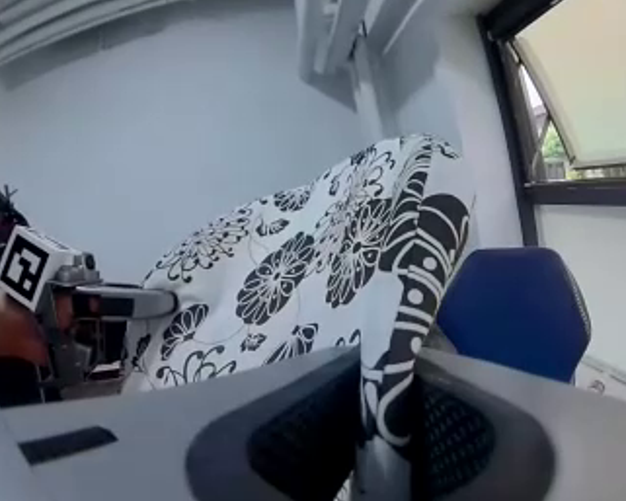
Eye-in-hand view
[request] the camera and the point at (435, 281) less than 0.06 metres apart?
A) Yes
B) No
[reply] B)
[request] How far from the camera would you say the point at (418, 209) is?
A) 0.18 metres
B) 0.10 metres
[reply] B)
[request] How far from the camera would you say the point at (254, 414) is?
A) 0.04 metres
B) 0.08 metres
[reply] B)
